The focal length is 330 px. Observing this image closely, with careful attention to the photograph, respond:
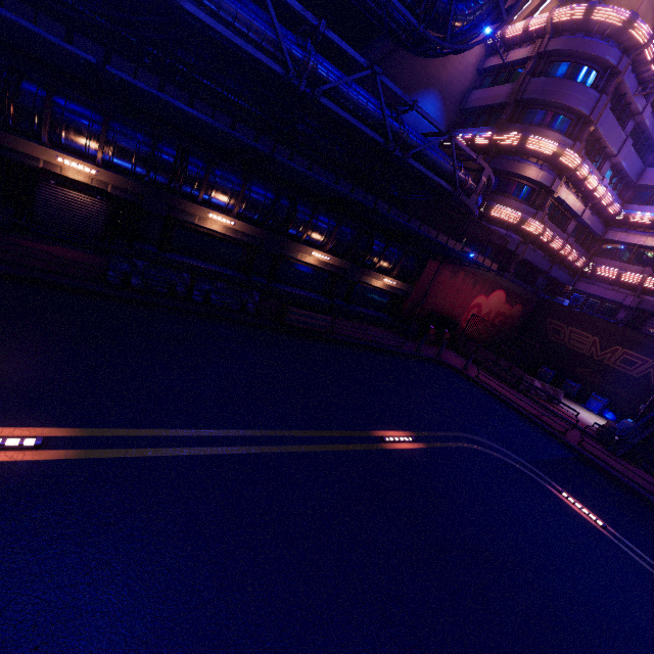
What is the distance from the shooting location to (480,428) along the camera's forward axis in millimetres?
11938

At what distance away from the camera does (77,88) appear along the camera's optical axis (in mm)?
10414

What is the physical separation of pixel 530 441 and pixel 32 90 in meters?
21.1

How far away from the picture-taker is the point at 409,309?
69.7 ft

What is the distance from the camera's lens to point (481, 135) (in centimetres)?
2431

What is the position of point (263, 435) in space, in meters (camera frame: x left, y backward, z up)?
(1.33, -6.80, -2.26)

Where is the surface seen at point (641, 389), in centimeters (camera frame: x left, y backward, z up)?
(-2074, -2158, -415)

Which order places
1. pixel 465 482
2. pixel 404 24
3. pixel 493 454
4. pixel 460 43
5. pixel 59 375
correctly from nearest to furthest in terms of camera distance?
1. pixel 59 375
2. pixel 465 482
3. pixel 493 454
4. pixel 404 24
5. pixel 460 43

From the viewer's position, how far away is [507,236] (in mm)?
23891

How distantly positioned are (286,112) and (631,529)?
63.4 ft

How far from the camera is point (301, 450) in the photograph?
6.86 meters

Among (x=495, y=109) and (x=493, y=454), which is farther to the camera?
(x=495, y=109)

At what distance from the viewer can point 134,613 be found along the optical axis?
3379 millimetres

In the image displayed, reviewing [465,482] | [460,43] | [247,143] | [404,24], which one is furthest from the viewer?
[460,43]

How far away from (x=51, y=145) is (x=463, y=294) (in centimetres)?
2291

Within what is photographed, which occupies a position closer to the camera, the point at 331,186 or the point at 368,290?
the point at 331,186

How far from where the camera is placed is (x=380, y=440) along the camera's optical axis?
842 cm

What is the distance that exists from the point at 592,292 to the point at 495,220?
12719 mm

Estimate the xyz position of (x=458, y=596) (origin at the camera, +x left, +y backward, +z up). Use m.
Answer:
(-2.04, -5.07, -4.18)

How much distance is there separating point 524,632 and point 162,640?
5.14 meters

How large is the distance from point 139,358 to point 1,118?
9.72 m

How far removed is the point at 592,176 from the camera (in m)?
23.5

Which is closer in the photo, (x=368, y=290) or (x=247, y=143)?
(x=247, y=143)
